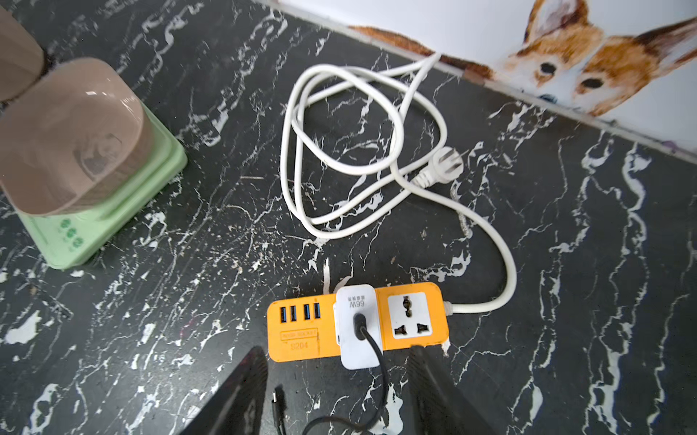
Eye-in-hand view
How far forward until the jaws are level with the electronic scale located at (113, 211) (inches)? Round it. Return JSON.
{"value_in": 7}
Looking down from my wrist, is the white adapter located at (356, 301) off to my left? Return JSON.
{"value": false}
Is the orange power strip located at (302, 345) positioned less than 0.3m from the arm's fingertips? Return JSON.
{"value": true}
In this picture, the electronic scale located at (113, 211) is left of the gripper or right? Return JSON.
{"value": "left"}
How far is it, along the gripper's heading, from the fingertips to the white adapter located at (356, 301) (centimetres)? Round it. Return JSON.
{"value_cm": 7}
